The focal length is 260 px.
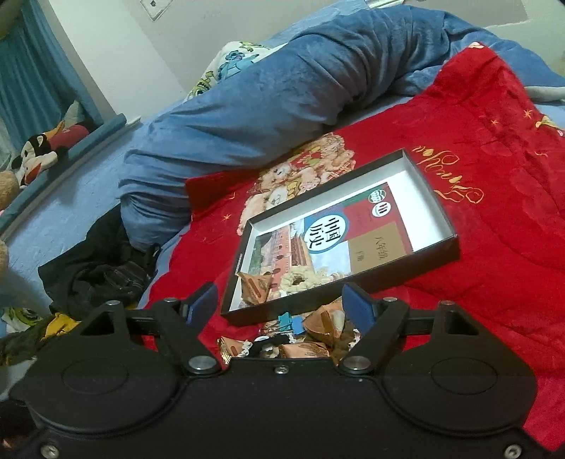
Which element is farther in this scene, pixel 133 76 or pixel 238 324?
pixel 133 76

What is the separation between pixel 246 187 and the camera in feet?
2.414

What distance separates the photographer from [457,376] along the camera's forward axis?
0.043 m

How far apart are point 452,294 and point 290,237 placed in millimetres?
286

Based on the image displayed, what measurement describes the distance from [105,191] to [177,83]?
31.41 inches

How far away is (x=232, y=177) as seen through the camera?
74.2cm

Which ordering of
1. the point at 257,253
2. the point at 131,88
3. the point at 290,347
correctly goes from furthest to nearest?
the point at 131,88, the point at 257,253, the point at 290,347

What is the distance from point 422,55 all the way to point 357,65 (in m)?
0.213

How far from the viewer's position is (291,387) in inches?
1.91

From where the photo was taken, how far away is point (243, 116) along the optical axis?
2.107ft

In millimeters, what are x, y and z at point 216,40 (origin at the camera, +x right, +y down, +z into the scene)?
(-329, -929, 1079)

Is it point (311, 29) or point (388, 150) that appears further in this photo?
point (311, 29)

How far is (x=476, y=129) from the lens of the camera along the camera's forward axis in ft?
1.183

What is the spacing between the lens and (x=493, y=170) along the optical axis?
28.1cm

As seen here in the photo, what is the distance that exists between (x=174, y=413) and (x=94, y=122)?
1482 mm

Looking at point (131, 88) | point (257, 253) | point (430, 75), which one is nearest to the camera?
point (257, 253)

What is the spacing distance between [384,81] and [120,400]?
31.42 inches

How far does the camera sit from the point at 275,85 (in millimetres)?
594

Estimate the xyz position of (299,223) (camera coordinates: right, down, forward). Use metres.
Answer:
(0.031, 0.001, 0.463)

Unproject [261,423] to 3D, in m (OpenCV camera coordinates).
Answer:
(-0.004, 0.037, 0.038)

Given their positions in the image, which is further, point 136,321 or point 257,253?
point 257,253

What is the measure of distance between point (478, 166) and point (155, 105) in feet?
4.659

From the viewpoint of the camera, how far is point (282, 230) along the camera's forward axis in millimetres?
478
